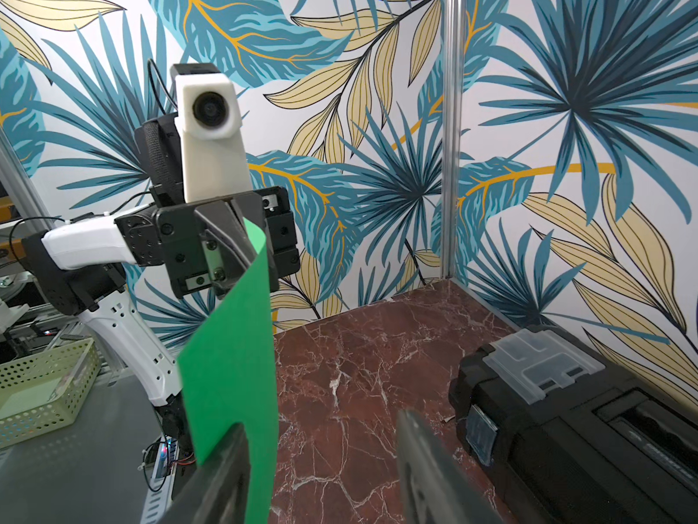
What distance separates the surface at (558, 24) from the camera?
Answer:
Approx. 20.9 inches.
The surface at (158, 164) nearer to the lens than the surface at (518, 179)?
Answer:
Yep.
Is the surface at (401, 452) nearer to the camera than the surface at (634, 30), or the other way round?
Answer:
The surface at (401, 452).
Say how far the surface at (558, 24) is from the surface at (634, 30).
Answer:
Approx. 4.7 inches.
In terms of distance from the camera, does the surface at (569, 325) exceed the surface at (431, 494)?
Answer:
Yep.
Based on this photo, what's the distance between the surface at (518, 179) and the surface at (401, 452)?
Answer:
Approx. 28.7 inches.
